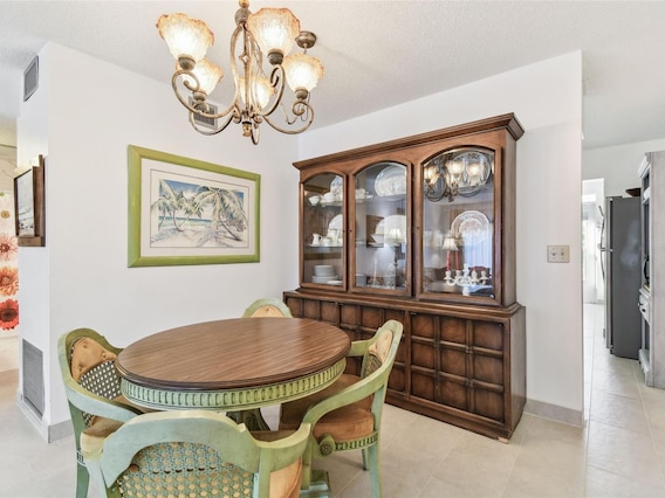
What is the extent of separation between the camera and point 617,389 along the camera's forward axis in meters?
2.93

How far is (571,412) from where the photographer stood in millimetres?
2377

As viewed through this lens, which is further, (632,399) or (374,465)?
(632,399)

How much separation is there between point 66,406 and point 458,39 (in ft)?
11.3

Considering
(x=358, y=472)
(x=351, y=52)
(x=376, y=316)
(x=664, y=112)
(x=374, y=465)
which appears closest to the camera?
(x=374, y=465)

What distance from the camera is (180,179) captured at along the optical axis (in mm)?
2775

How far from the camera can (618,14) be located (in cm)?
195

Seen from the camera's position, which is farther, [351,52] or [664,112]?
[664,112]

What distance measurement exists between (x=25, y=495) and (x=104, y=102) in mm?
2356

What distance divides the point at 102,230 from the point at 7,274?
3.30m

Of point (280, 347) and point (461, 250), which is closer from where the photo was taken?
point (280, 347)

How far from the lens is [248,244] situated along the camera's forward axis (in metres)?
3.31

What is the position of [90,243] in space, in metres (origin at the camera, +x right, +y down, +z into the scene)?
(-1.63, -0.04, 2.32)

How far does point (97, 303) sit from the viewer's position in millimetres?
2348

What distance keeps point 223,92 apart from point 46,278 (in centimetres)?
190

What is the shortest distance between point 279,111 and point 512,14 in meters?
2.03

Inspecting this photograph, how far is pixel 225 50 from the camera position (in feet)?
7.43

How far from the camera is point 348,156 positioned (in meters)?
3.01

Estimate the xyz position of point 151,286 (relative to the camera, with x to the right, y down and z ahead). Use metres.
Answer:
(-1.38, 0.29, 2.62)

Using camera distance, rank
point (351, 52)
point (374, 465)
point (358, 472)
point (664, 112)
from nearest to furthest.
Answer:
point (374, 465), point (358, 472), point (351, 52), point (664, 112)

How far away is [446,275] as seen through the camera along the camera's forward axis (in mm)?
2634

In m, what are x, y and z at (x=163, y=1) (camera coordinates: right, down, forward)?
(-0.90, -1.31, 1.82)

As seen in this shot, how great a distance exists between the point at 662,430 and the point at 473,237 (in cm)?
171
